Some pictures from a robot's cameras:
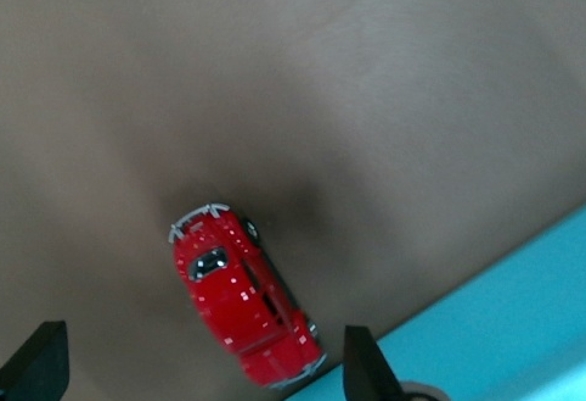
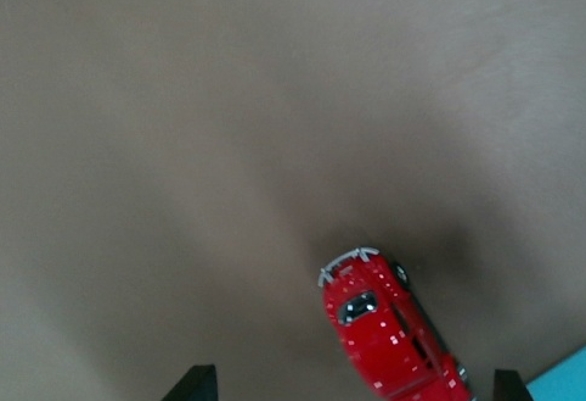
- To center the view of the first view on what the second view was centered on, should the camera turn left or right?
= left
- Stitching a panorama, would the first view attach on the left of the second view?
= no
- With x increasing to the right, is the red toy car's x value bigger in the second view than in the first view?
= yes
